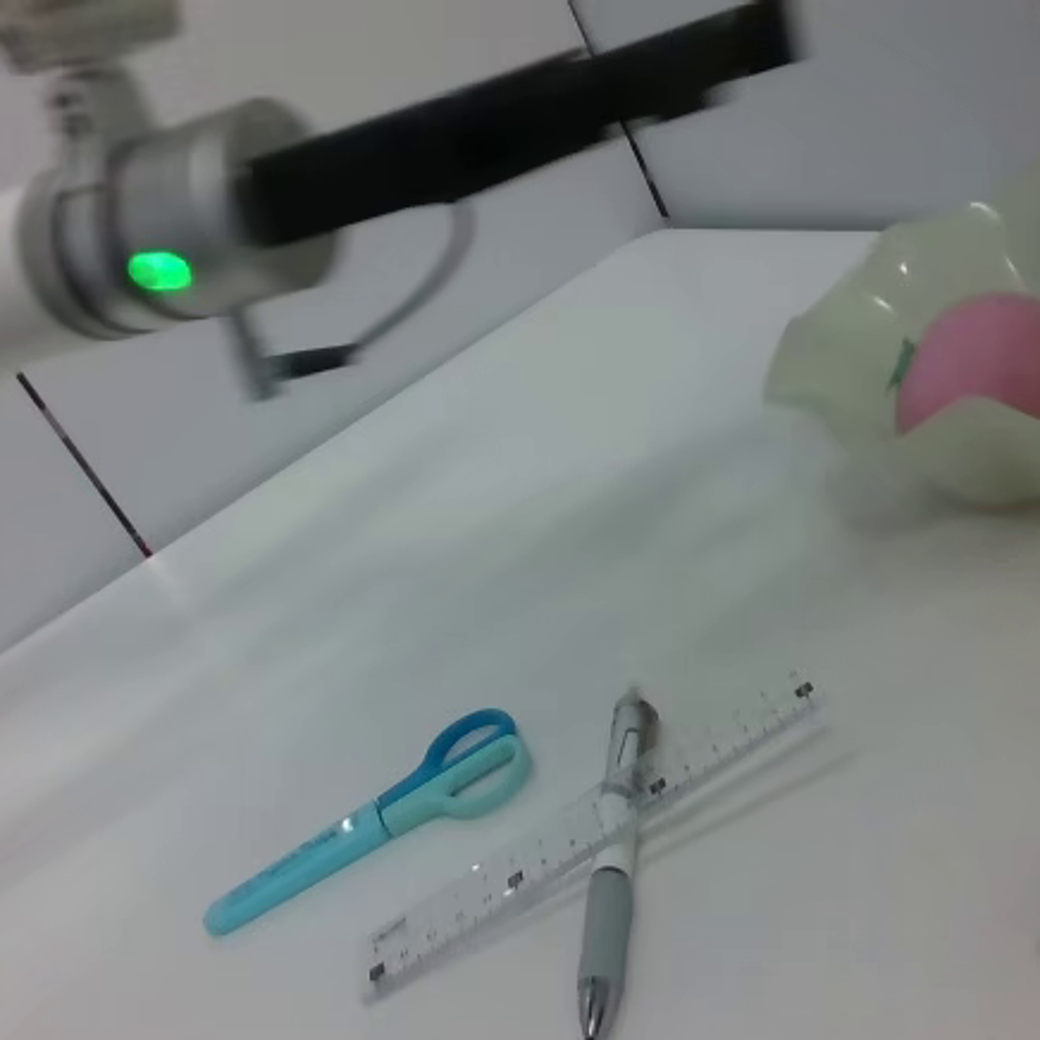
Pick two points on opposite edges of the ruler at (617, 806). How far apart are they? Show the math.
Actual span ≈ 15.6 cm
Edge pixels: (364, 974), (806, 682)
Span in pixels = √((806 − 364)² + (974 − 682)²) = 530 px
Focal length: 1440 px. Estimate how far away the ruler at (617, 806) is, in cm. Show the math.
Depth = focal length × actual span / span in pixels = 1440 × 15.6 / 530 = 42.4 cm
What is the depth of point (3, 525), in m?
0.831
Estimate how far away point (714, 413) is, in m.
0.662
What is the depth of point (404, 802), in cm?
48.5
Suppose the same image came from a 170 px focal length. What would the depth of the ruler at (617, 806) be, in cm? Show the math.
Depth = focal length × actual span / span in pixels = 170 × 15.6 / 530 = 5.0 cm
